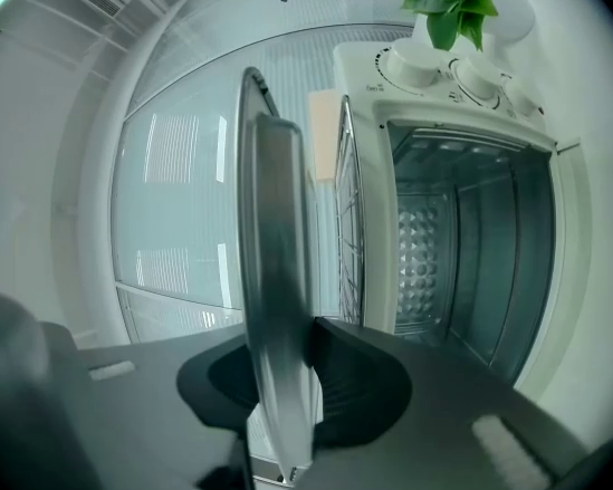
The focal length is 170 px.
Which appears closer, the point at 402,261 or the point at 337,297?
the point at 402,261

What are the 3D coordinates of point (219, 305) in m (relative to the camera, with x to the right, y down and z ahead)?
(-0.290, 0.206, 0.511)

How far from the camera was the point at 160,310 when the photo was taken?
23.18 inches

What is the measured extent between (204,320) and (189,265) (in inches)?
8.45

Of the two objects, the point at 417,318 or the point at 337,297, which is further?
the point at 337,297

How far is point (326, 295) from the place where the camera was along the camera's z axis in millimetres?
440

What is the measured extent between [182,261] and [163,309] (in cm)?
29.8

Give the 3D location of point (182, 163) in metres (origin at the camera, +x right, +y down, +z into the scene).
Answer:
(-0.452, -0.297, 0.487)

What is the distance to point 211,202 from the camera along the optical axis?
1.565 ft

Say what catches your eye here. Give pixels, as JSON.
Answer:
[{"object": "tray", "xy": [271, 287]}, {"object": "white toaster oven", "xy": [475, 232]}, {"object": "wire rack", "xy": [347, 221]}]

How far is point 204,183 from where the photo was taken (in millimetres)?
476

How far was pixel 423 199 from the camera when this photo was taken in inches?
11.73

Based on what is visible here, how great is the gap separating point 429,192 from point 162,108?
1.083 m

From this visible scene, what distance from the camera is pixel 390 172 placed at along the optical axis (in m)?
0.091

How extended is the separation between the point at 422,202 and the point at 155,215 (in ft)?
2.896

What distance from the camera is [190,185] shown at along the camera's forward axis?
0.488 m

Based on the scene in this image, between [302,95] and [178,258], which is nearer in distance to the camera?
[302,95]

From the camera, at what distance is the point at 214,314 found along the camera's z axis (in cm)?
51.8
